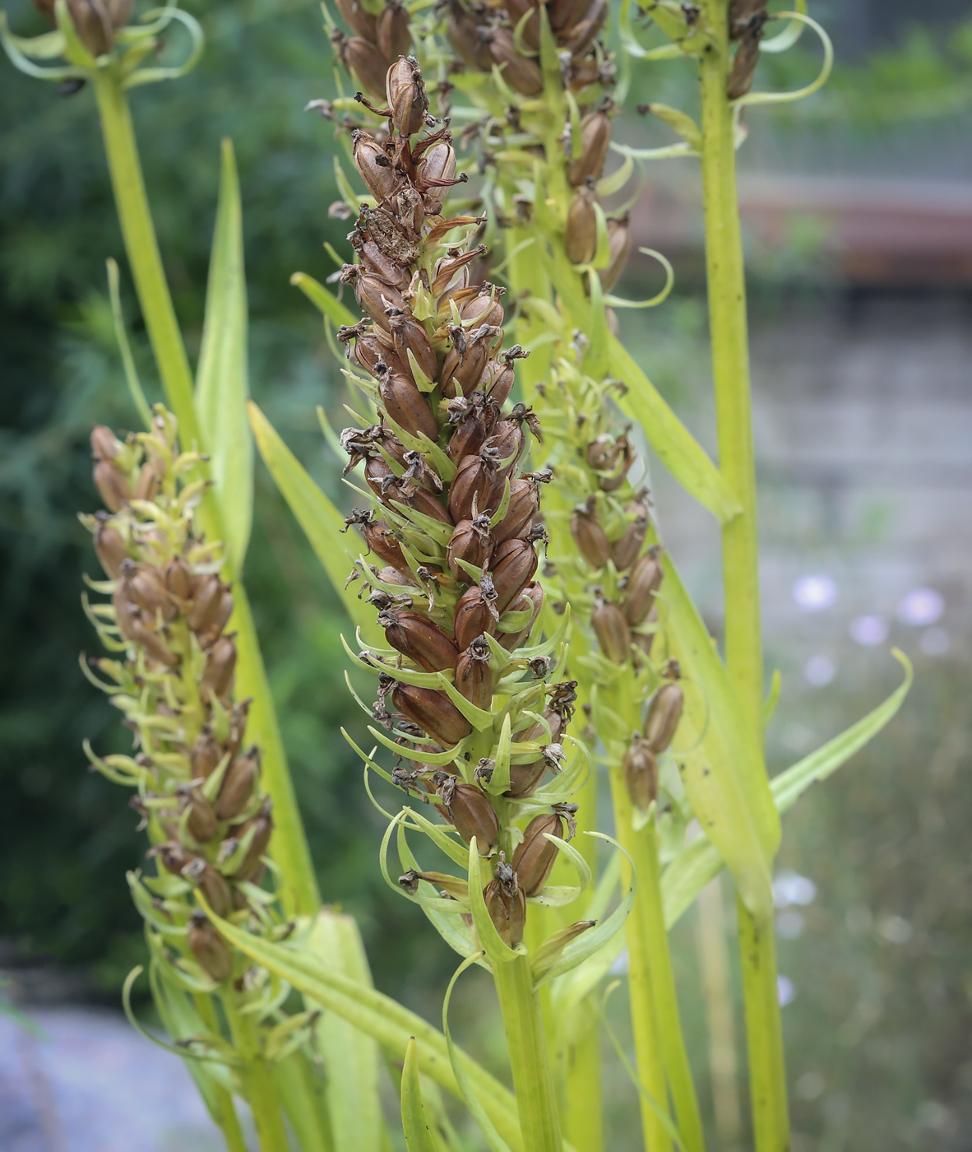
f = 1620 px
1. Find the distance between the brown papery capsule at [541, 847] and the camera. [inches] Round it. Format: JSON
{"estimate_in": 9}
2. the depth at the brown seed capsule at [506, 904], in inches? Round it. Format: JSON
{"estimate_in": 9}
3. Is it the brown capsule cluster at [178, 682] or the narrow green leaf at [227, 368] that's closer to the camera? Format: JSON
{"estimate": "brown capsule cluster"}
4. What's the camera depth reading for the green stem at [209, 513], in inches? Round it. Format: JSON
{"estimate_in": 13}
